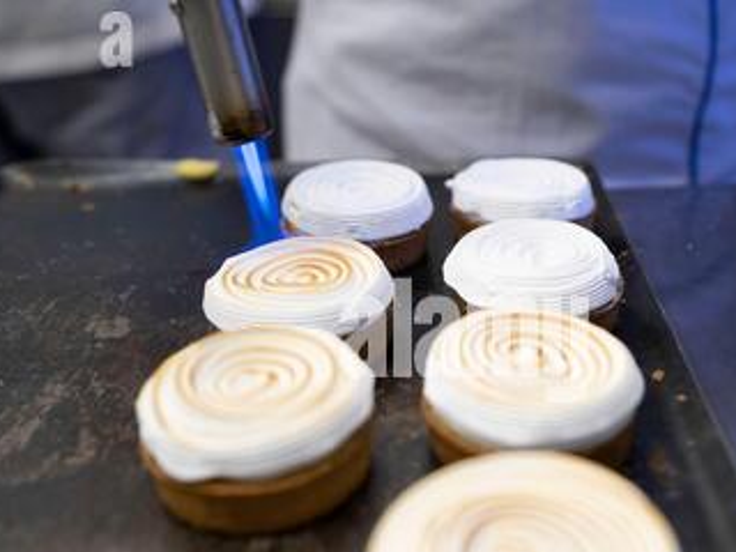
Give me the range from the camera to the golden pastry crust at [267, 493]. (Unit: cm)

44.1 centimeters

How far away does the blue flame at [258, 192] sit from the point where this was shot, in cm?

57.1 centimeters

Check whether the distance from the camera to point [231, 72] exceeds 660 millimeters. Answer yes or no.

No

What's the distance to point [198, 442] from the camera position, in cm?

43.9 centimeters

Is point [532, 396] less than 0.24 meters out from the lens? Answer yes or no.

No

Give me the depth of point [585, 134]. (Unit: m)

0.679 meters

